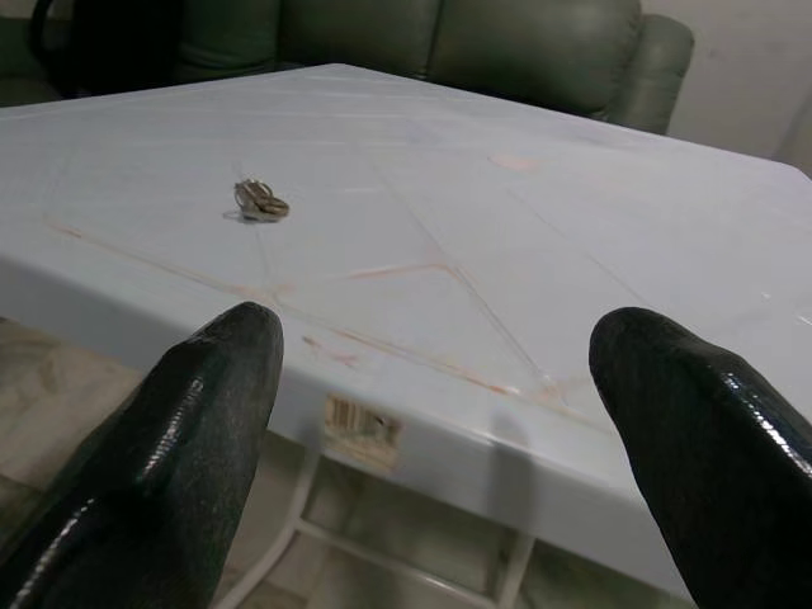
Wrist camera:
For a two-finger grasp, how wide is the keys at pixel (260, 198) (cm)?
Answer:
roughly 2.9 centimeters
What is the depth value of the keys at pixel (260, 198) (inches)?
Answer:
roughly 12.5 inches
